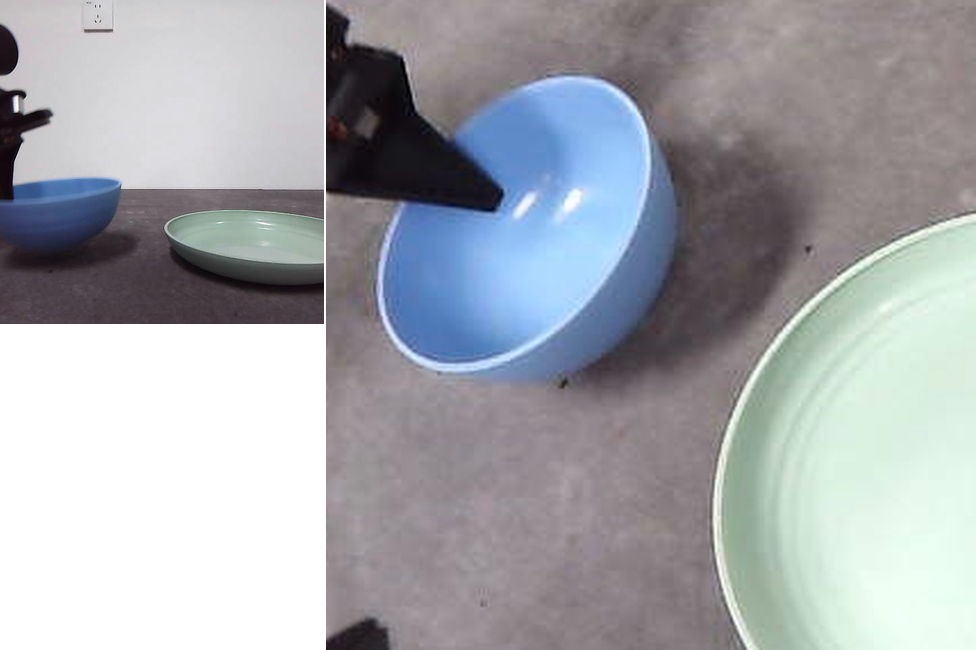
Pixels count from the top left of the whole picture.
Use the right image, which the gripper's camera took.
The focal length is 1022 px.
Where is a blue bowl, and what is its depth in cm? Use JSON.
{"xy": [531, 237], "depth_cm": 46.2}
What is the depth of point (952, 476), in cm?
35.0
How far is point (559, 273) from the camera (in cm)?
45.6
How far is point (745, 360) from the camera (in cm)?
41.1
